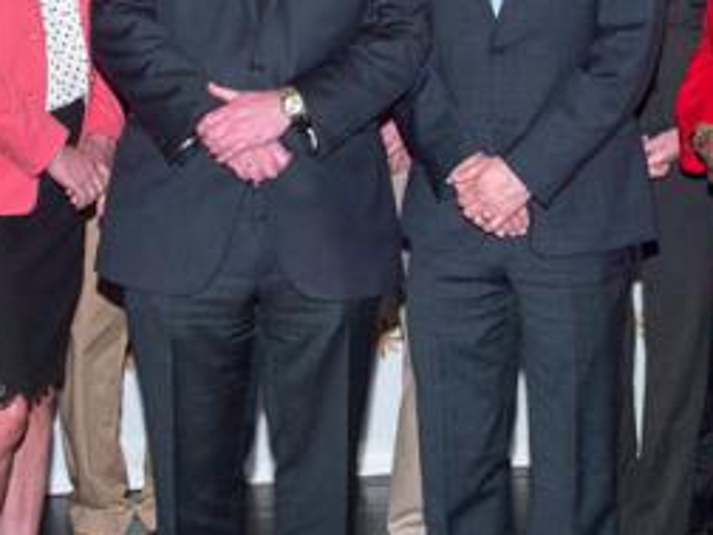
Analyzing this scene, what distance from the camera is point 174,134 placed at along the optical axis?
2985mm

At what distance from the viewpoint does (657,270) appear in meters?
3.86

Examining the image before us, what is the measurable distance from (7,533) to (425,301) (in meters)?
0.98

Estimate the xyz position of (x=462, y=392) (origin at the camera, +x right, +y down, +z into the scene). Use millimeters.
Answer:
(189, 221, 3211)

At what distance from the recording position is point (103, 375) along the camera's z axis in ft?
14.3

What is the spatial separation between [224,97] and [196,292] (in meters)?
0.33

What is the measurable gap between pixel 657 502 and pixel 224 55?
4.99ft

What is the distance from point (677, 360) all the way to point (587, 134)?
3.10 feet

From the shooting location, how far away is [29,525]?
3.53m

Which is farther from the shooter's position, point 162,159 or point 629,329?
point 629,329

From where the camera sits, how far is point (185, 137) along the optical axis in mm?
2983

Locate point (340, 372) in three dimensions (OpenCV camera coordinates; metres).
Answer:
(-0.03, 0.18, 3.12)

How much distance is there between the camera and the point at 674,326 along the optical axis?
3.85 meters

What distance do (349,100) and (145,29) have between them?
1.20 ft

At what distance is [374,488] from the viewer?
492 centimetres

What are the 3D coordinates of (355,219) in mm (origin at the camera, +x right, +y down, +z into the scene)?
(-3, -83, 3067)

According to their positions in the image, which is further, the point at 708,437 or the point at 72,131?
the point at 708,437

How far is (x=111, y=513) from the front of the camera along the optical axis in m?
4.29

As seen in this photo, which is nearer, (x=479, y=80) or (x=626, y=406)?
(x=479, y=80)

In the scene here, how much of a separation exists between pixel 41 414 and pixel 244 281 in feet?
1.97

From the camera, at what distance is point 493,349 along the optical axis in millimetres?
3215
